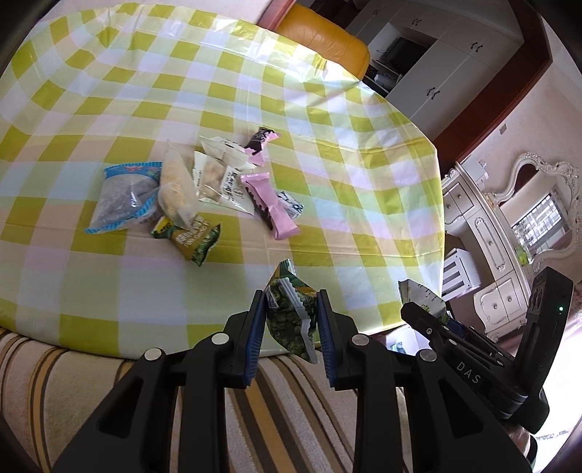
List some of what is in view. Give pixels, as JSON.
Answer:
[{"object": "table", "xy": [109, 91]}]

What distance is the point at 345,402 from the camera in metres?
0.136

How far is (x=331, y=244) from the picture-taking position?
28.8cm

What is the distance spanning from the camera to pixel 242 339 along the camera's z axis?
0.079m

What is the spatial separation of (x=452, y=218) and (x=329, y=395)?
4.923ft

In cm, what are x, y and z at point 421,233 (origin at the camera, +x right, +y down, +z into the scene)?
(25.9, -1.9, 39.7)

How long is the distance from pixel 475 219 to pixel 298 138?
4.385ft

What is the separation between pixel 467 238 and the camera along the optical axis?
4.423ft

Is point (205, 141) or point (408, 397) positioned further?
point (205, 141)

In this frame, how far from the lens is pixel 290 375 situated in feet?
0.497

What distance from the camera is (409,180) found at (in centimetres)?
41.9

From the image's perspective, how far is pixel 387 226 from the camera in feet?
1.297

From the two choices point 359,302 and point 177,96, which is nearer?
point 359,302

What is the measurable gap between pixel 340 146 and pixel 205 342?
18.30 inches

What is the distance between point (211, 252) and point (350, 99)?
540 millimetres

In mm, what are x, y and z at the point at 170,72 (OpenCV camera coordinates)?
(-245, -341, 303)

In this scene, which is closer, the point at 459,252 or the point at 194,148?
the point at 194,148

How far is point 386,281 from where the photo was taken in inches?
12.14
